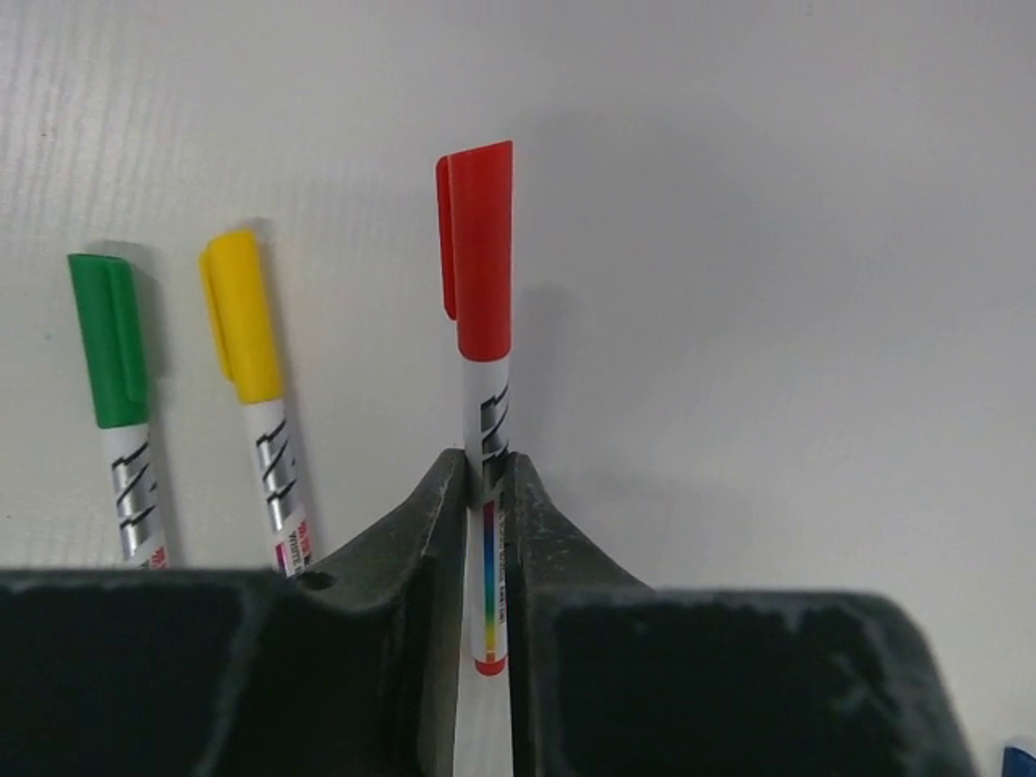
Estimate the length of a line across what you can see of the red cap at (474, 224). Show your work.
Actual size ≈ 4.0 cm
Opposite edges: (474, 149), (474, 360)
Apparent size = 360 - 149 = 211 px
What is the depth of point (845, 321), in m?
0.208
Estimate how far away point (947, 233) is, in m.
0.216
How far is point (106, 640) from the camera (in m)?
0.032
